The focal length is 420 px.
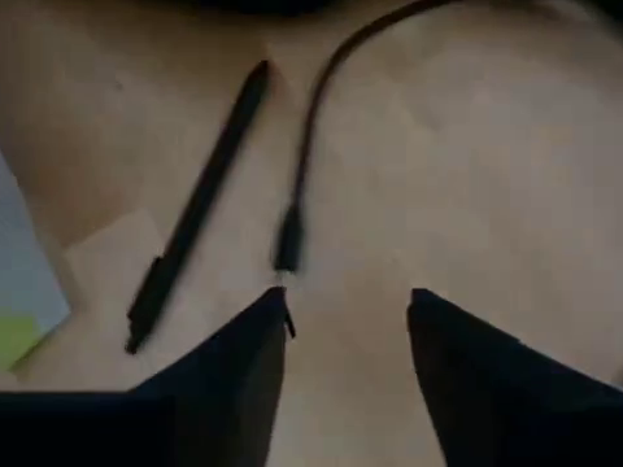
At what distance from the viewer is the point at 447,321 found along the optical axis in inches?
3.38

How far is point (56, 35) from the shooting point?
215 mm

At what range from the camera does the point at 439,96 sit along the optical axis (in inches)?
7.86

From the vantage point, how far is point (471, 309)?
0.182m

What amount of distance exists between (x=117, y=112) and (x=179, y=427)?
201 mm

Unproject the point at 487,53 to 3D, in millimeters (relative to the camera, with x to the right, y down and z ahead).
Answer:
(84, -86, 203)

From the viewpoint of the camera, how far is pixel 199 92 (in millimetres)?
206

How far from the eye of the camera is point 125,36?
214 mm

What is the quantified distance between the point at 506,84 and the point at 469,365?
6.68 inches

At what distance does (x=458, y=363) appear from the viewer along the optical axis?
0.077m

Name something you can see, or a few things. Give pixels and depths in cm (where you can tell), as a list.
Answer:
- black cord (292, 240)
- black pen (199, 206): 19.5 cm

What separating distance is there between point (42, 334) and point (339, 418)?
5.43 inches

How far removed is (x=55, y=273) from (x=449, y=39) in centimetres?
21.7

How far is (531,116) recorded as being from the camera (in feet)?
0.644

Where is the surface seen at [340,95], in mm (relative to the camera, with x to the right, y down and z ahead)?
(14, -66, 202)
